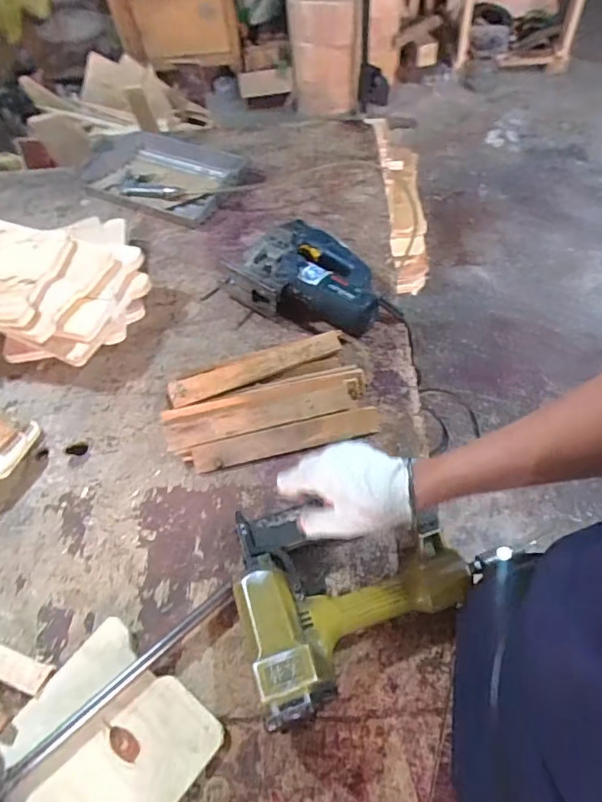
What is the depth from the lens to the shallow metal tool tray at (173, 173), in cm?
110.2
